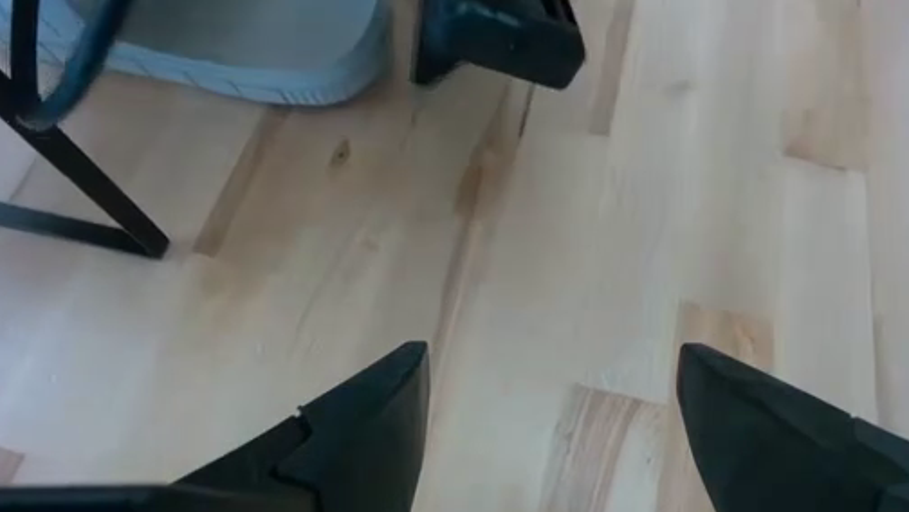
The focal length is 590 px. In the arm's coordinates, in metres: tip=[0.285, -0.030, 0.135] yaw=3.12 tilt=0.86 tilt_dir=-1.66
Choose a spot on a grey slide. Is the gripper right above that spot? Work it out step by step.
Grey slide: pixel (193, 9)
Spot straight below the gripper: (503, 480)
Gap right in the image ≈ -0.160 m
Gap up in the image ≈ 0.221 m
Image right, in the arm's axes = (cos(yaw), sin(yaw)) = (cos(3.12), sin(3.12)) = (-1.000, 0.022)
Image up, in the arm's axes = (-sin(yaw), cos(yaw)) = (-0.022, -1.000)
Move = gap right × image right + gap up × image up = -0.160 × (-1.000, 0.022) + 0.221 × (-0.022, -1.000) = (0.155, -0.225) m
New position = tip + move = (0.285, -0.030) + (0.155, -0.225) = (0.440, -0.255) m
Distance to move = √(0.155² + (-0.225)²) = 0.273 m
Lined up (within 0.02 m)? 0.273 ≥ 0.02, so no
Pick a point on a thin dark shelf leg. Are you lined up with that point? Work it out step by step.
Thin dark shelf leg: pixel (82, 172)
Spot straight below the gripper: (503, 480)
Gap right in the image ≈ -0.155 m
Gap up in the image ≈ 0.093 m
Image right, in the arm's axes = (cos(yaw), sin(yaw)) = (cos(3.12), sin(3.12)) = (-1.000, 0.022)
Image up, in the arm's axes = (-sin(yaw), cos(yaw)) = (-0.022, -1.000)
Move = gap right × image right + gap up × image up = -0.155 × (-1.000, 0.022) + 0.093 × (-0.022, -1.000) = (0.153, -0.096) m
New position = tip + move = (0.285, -0.030) + (0.153, -0.096) = (0.438, -0.126) m
Distance to move = √(0.153² + (-0.096)²) = 0.181 m
Lined up (within 0.02 m)? 0.181 ≥ 0.02, so no
